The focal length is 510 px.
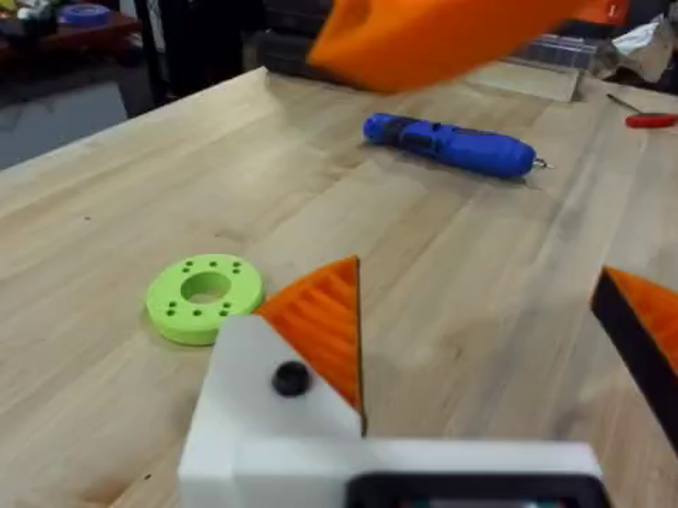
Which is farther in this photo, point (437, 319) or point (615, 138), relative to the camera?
point (615, 138)

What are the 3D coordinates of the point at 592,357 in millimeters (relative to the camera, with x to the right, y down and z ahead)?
(189, 77, 375)

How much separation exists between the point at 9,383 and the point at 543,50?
2.519 feet

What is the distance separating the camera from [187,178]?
1.900 feet

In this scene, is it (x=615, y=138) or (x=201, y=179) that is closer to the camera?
(x=201, y=179)

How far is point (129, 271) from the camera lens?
1.473 feet

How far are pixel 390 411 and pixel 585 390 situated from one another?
13.9 centimetres

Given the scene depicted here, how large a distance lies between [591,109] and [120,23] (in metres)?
1.311

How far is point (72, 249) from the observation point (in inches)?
18.64

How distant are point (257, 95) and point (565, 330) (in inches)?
22.57

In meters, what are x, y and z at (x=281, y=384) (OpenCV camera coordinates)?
(-0.015, 0.035, 0.138)

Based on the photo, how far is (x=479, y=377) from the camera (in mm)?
360

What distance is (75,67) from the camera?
58.36 inches

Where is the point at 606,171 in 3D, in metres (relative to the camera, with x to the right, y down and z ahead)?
(0.322, -0.099, 0.609)

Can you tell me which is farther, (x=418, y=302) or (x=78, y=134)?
(x=78, y=134)

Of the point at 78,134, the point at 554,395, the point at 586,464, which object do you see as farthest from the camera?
the point at 78,134

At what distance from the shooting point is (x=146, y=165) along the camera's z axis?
601mm

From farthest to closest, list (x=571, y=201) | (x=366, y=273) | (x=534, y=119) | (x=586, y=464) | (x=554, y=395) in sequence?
(x=534, y=119) → (x=571, y=201) → (x=366, y=273) → (x=554, y=395) → (x=586, y=464)

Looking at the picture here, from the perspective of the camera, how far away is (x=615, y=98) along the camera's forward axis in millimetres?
802

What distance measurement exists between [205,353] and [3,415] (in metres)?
0.127

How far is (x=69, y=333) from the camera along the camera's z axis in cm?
39.0

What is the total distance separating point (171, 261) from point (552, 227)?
369 mm

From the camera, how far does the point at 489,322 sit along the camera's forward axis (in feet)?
1.327
